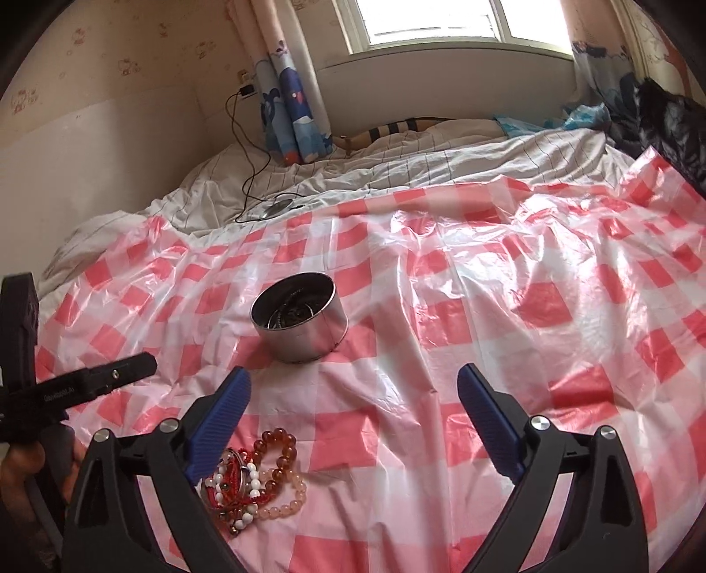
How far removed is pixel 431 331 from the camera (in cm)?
24.6

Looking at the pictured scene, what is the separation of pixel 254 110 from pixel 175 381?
3.654 ft

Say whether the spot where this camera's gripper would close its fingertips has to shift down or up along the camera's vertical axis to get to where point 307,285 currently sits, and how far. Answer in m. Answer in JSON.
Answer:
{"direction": "up", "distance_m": 0.048}

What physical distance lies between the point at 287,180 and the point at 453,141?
56.2 centimetres

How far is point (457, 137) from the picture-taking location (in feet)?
2.480

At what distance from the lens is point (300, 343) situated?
0.839ft

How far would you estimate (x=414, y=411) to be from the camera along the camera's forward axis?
7.24 inches

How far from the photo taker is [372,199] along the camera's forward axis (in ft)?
1.614

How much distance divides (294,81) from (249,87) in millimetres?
325

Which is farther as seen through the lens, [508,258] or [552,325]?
[508,258]

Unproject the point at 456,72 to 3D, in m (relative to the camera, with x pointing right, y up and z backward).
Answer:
(0.398, 0.876, -0.738)

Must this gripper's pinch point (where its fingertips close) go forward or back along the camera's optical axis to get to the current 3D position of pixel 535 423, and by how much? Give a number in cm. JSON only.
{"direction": "back", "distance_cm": 6.5}

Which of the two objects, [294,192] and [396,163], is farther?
[294,192]

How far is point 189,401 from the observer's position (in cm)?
25.4

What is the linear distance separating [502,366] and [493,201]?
0.321m

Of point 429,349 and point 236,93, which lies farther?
point 236,93

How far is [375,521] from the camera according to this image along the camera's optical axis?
118mm

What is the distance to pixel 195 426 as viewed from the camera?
69 mm

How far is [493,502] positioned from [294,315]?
26.3 cm

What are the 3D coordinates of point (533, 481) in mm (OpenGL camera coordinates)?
(44, -46, -44)

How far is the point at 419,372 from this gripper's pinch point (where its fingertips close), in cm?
9.0

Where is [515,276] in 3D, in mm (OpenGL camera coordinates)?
(178, 22, -262)

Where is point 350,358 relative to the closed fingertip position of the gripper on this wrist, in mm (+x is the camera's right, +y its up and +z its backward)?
(-5, -23, -127)

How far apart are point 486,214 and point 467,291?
21.2cm

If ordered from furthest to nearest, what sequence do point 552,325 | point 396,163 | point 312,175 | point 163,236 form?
point 312,175, point 396,163, point 163,236, point 552,325

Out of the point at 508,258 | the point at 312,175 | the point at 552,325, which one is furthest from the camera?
the point at 312,175

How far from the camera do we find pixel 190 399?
0.842 ft
